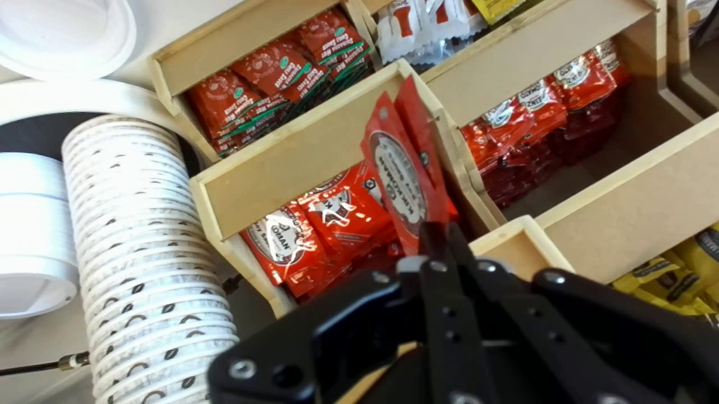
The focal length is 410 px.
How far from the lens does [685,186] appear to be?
0.746 ft

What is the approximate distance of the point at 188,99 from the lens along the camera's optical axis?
337mm

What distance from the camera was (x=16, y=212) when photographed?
0.300 metres

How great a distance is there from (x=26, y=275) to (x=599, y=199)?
37.6 cm

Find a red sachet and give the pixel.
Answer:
(395, 176)

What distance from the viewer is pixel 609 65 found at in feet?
1.006

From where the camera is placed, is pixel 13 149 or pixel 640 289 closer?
pixel 640 289

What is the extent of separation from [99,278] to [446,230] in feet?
0.774

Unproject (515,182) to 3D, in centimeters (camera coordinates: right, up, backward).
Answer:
(13.4, 1.8, -36.1)

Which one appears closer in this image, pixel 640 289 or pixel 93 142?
pixel 640 289

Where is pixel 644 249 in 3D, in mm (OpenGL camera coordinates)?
(150, -25, -220)

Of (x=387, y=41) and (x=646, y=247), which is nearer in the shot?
(x=646, y=247)

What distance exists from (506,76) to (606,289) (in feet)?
0.651

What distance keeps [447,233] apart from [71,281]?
302 millimetres

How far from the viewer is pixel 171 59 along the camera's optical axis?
0.328 meters

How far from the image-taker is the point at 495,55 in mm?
286

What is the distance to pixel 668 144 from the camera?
0.236 metres

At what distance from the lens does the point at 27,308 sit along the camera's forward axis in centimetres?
32.0
